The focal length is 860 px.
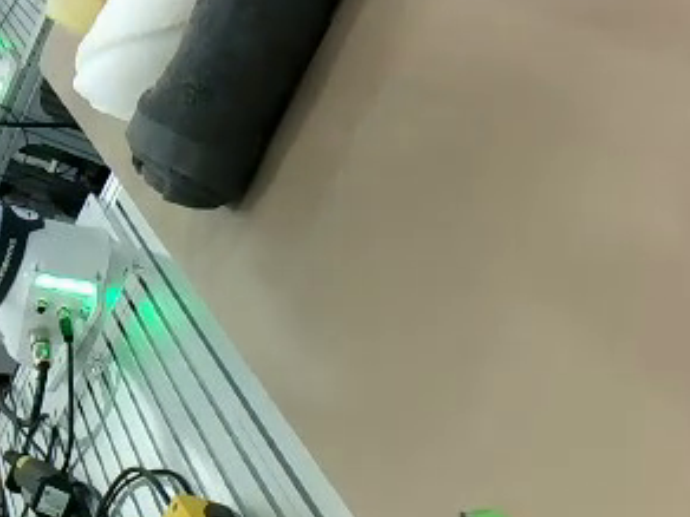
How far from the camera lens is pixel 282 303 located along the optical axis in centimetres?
45.8

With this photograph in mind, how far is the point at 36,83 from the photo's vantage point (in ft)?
6.527

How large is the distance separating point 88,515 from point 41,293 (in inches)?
10.74

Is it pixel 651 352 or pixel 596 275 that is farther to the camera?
pixel 596 275

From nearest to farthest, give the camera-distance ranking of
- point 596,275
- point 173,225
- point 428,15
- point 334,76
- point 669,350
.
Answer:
point 669,350 < point 596,275 < point 428,15 < point 334,76 < point 173,225

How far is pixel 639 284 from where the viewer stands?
0.960 feet

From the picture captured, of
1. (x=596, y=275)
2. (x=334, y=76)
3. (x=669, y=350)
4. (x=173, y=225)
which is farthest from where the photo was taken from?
(x=173, y=225)

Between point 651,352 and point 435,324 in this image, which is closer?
point 651,352

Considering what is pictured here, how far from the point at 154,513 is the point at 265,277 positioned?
1.285 ft

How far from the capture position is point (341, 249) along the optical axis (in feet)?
1.422

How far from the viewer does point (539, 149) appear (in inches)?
13.76

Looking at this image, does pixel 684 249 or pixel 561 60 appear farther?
pixel 561 60

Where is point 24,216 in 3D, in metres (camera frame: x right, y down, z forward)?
(-0.382, -0.054, 0.975)

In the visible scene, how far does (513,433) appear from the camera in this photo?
1.032 ft

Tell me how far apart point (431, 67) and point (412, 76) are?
0.55 inches

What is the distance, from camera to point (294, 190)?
0.485 meters

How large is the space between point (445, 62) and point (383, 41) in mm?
59

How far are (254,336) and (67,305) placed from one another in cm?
58.1

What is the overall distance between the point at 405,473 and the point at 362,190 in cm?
15.2

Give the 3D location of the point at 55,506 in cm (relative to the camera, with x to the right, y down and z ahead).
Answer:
(-32.4, 28.1, 90.0)

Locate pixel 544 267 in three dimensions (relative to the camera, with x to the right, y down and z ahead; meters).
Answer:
(0.078, 0.003, 0.328)

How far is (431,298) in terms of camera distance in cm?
37.4

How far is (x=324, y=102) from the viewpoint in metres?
0.488
